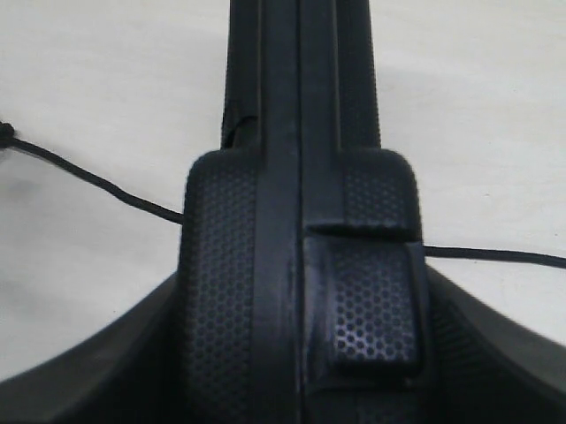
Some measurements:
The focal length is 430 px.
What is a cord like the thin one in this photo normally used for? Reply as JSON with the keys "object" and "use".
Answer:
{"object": "cord", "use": "carrying power or signals, or tying things"}
How far into the scene is the surface at (349, 338), counting from the camera? Measure in cm.
Answer:
8.3 centimeters
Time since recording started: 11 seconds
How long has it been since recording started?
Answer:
11 seconds
How far into the scene is the point at (301, 106), counting from the camera? Measure in cm.
Answer:
10.1 centimeters
Give me the direct distance from the surface at (233, 293) to the point at (301, 106). Measure in cm.
Answer:
4.5 centimeters
Give the range difference of the surface at (432, 91) relative to the surface at (233, 293). Measure in cm.
Answer:
24.6 centimeters
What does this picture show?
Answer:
A close view of a dark, dimpled piece of equipment in front of a pale surface, with a thin cord running behind it.
